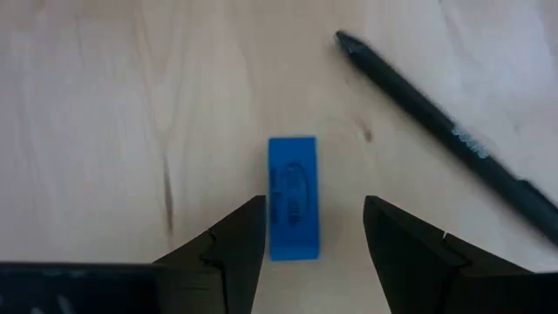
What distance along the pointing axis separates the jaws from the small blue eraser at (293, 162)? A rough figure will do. 1cm
